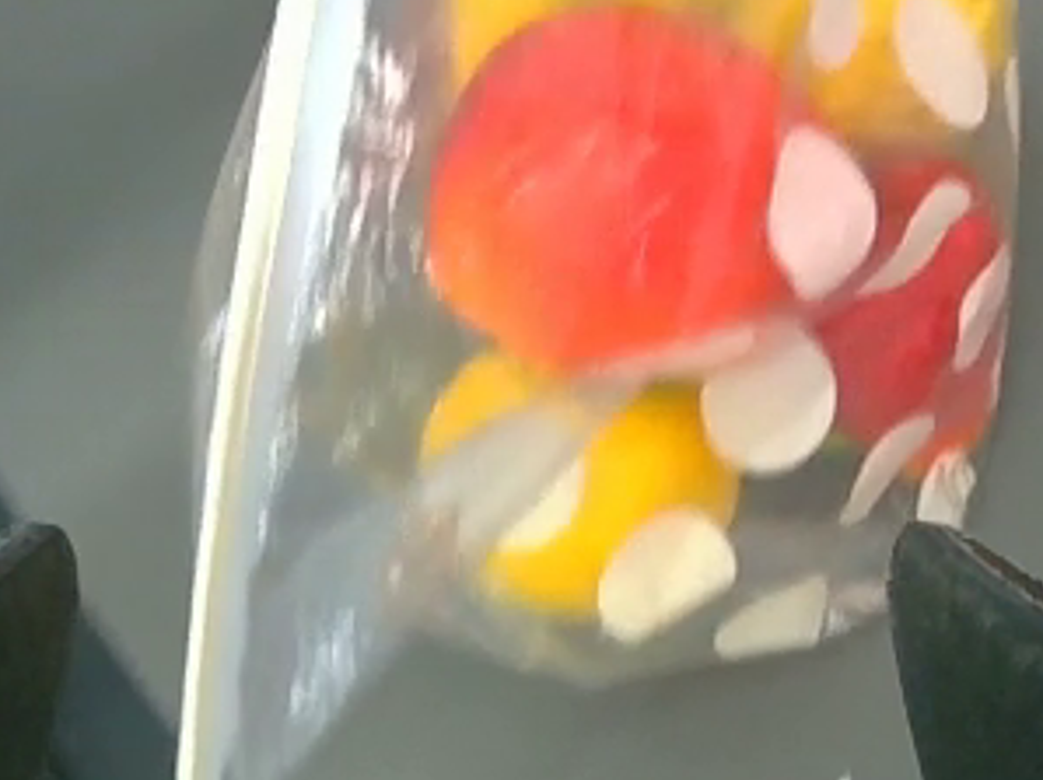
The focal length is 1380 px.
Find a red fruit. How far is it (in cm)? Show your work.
Location: (610, 145)
Edge pixels: (604, 367), (618, 7)
Apparent size = sqrt((618 - 604)^2 + (367 - 7)^2) = 360 px
Real size ≈ 5.7 cm
Distance from the camera = focal length * real size / apparent size = 1380 * 5.7 / 360 = 21.9 cm
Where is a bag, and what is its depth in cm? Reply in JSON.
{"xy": [603, 278], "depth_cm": 21.8}
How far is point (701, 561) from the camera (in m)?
0.26
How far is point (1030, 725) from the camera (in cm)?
11.1
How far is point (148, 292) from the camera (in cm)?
41.0
